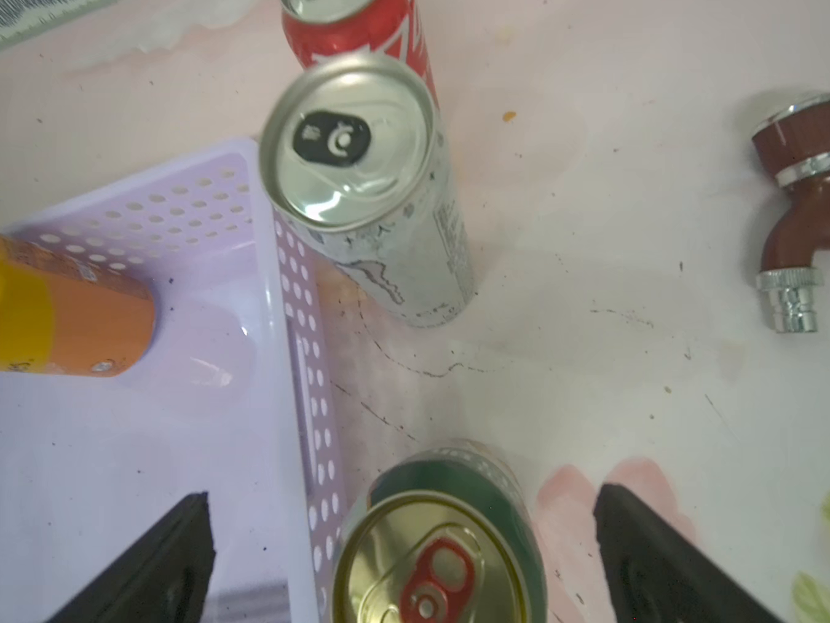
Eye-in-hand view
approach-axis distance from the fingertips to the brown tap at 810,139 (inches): 6
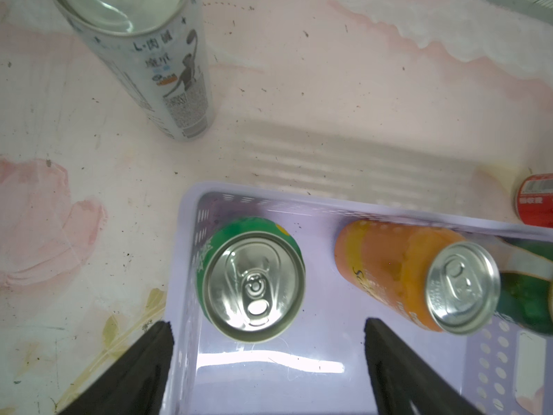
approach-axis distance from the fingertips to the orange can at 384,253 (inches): 3
